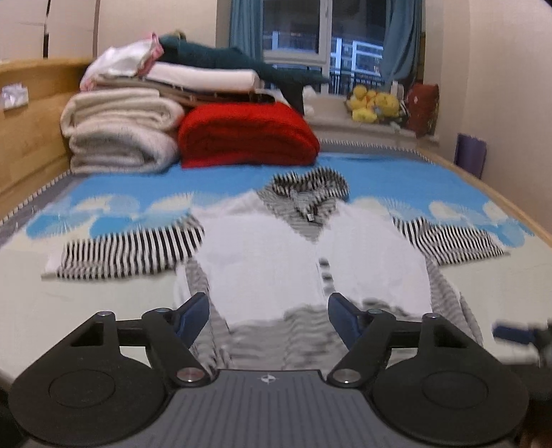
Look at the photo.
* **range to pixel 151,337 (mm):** 74
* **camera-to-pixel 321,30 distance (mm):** 1913
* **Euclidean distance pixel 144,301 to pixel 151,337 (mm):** 334
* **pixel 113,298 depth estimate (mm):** 348
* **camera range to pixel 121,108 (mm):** 888
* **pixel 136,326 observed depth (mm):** 80
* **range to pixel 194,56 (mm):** 1000
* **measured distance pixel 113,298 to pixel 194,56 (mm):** 1099
